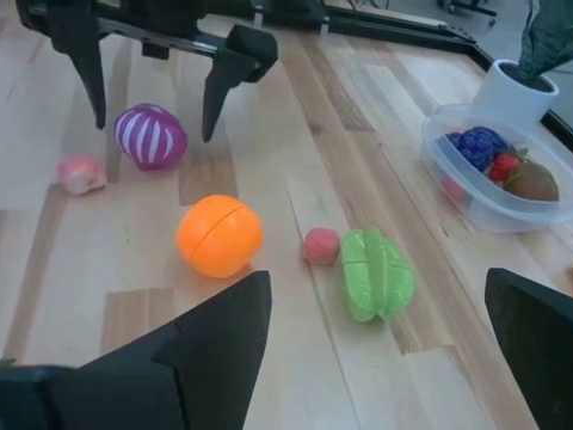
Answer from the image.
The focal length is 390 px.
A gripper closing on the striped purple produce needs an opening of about 4.6 cm.
